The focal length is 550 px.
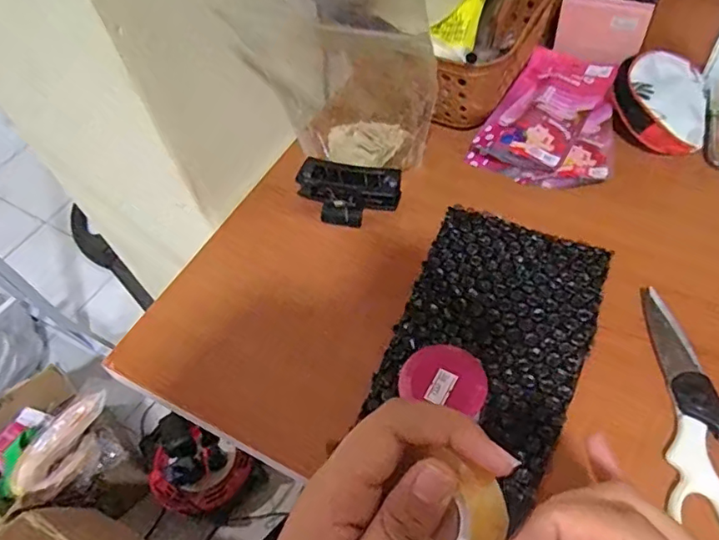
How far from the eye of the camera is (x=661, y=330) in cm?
36.0

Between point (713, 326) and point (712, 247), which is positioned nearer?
point (713, 326)

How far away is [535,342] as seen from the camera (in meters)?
0.367

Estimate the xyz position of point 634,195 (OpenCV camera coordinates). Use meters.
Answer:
(0.223, -0.060, 0.437)

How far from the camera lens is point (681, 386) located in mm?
335

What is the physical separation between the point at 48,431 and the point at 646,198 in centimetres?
88.0

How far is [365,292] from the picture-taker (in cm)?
41.2

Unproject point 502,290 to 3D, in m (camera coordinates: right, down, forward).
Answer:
(0.103, 0.015, 0.391)

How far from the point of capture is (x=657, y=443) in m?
0.321

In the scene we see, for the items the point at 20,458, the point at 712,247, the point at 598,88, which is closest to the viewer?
the point at 712,247

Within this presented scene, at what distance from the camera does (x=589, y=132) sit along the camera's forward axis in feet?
1.519

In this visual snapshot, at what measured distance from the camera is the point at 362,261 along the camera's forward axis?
429 millimetres

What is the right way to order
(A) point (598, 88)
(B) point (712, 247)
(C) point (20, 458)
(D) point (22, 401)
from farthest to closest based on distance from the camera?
(D) point (22, 401), (C) point (20, 458), (A) point (598, 88), (B) point (712, 247)

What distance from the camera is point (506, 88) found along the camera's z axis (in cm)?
47.2

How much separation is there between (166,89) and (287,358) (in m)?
0.203

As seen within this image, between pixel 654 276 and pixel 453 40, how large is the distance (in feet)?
0.782

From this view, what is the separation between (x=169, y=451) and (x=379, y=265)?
72.2 cm

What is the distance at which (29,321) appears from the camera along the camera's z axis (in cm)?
123.0

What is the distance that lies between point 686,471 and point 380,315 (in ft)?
0.699

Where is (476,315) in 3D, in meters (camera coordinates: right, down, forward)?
(0.083, 0.032, 0.382)

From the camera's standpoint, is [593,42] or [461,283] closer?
[461,283]

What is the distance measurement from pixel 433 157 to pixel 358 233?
0.333ft

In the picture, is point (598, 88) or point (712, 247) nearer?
point (712, 247)
